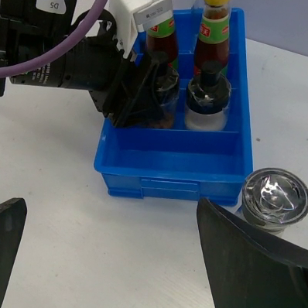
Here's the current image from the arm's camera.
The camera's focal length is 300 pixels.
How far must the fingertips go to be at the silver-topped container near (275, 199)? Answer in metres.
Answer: The silver-topped container near (275, 199) sits 0.209 metres from the gripper's fingertips.
